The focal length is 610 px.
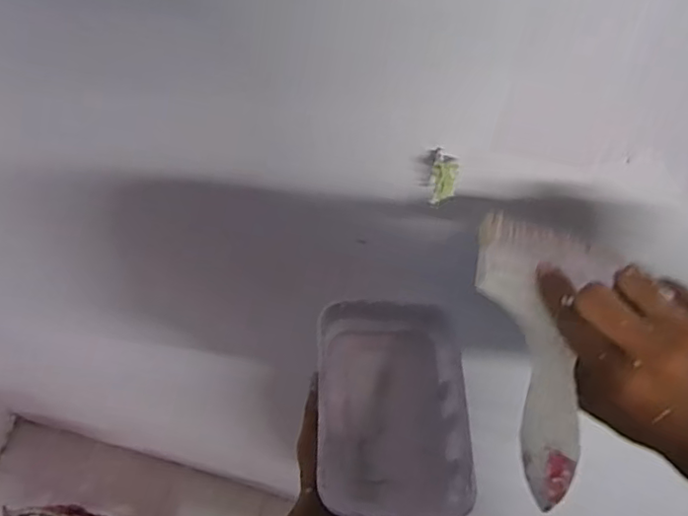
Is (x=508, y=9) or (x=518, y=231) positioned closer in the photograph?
(x=508, y=9)

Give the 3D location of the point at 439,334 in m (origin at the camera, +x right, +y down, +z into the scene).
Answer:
(0.082, 0.067, 0.529)

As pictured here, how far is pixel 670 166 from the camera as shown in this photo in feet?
1.22

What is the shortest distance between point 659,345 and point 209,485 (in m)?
1.67

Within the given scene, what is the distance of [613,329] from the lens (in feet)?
1.05

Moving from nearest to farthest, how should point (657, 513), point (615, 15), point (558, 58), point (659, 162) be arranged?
1. point (615, 15)
2. point (558, 58)
3. point (659, 162)
4. point (657, 513)

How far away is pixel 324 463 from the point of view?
0.45m

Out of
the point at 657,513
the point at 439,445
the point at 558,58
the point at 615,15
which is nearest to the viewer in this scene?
the point at 615,15

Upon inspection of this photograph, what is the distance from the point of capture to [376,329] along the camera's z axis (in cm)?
52.9

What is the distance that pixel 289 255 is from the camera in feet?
3.42

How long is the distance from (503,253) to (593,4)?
0.475 feet

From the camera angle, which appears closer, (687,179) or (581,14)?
(581,14)

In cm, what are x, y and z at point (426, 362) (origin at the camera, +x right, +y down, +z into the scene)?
(7.2, 9.2, 53.1)

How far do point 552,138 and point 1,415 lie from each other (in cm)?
174.2

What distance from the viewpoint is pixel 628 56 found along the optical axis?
0.32m

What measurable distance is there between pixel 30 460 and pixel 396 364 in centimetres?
164.7

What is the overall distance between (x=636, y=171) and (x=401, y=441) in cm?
26.8

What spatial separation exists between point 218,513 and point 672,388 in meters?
1.65

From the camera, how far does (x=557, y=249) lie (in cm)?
39.6

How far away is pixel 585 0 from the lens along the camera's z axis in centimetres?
29.7

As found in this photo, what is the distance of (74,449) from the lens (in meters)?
1.76

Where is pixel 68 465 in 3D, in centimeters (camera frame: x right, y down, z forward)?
(-83.0, 62.5, 175.1)
